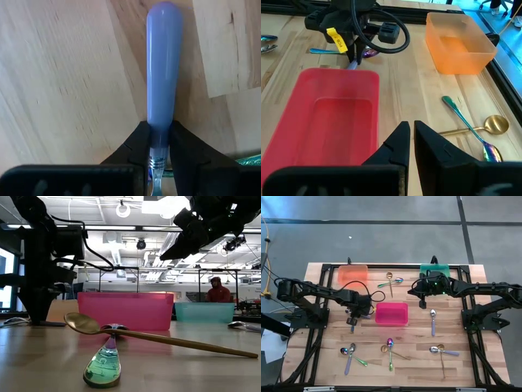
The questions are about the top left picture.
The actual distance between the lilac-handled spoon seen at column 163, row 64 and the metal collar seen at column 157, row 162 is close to six centimetres.
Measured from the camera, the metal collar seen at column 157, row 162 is ten centimetres away.
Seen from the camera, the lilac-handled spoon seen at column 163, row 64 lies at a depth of eight centimetres.
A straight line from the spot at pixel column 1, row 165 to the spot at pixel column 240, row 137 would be fifteen centimetres long.
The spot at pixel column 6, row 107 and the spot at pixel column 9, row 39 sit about four centimetres from each other.
